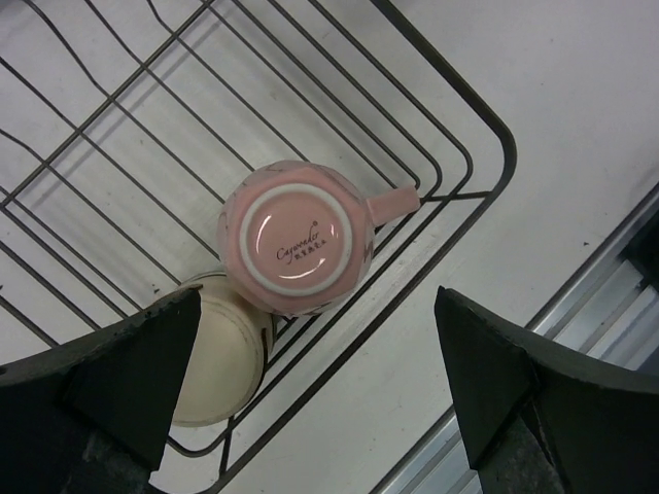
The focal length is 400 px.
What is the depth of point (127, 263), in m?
0.288
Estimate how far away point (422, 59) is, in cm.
31.0
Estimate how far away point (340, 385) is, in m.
0.309
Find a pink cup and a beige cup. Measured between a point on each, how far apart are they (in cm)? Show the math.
Pink cup: pixel (299, 243), depth: about 17.0 cm
Beige cup: pixel (211, 355), depth: about 19.0 cm
Gap across the image: about 6.8 cm
Depth gap = 19.0 - 17.0 = 2.0 cm
Straight-line distance = sqrt(gap across the image^2 + depth gap^2) = sqrt(6.8^2 + 2.0^2) = 7.1 cm
